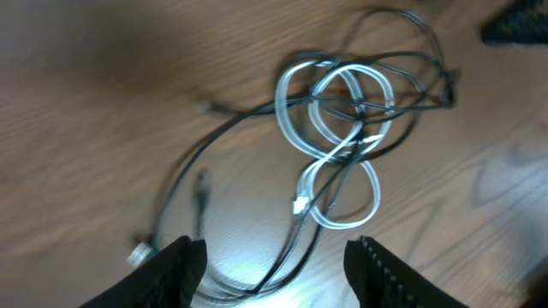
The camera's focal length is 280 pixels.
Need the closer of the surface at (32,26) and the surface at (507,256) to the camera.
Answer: The surface at (32,26).
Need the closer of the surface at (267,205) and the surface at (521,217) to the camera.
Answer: The surface at (267,205).
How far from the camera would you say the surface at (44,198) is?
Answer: 9.4 inches.
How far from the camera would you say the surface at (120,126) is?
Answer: 10.2 inches.
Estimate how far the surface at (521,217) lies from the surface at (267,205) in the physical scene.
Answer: 14.5 inches.
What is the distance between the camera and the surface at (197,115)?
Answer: 10.9 inches.
